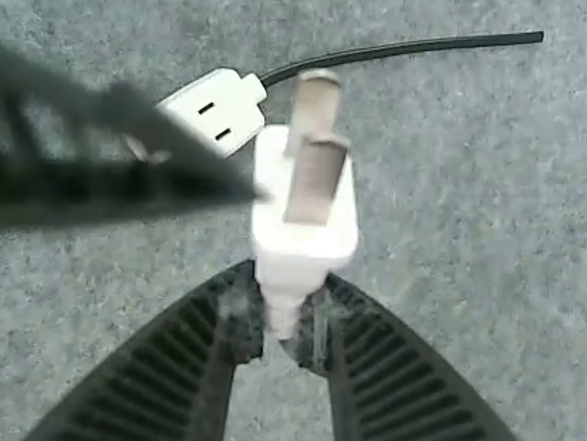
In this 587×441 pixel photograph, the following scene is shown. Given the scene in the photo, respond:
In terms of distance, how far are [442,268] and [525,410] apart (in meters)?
0.09

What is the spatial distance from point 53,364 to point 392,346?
20.4cm

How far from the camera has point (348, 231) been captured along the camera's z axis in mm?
101

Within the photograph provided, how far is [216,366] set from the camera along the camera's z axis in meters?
0.10

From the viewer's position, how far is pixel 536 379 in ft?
1.06

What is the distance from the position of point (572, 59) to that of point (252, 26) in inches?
6.00

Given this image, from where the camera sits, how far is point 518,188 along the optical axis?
0.30 m

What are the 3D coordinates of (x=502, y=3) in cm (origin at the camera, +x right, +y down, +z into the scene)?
(9.4, -9.8, 28.0)

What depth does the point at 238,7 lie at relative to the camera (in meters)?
0.26

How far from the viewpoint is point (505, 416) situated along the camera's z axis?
32.4 cm

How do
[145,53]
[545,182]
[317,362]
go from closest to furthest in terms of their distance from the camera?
[317,362]
[145,53]
[545,182]

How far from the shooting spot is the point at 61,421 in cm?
8.8

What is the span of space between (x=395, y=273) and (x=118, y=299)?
0.398ft

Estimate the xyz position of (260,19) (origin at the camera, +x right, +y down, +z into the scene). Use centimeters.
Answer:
(-1.3, -8.3, 26.0)

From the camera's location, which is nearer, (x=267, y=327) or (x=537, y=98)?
(x=267, y=327)

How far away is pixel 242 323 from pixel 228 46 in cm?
17.2

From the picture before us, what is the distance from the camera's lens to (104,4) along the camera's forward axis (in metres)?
0.25

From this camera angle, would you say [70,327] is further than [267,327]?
Yes

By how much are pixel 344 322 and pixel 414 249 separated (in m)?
0.19

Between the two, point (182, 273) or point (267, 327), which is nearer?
point (267, 327)

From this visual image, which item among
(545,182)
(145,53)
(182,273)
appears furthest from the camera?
(545,182)

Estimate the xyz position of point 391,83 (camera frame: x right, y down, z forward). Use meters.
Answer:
(0.043, -0.060, 0.276)

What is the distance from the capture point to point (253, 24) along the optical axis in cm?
26.0
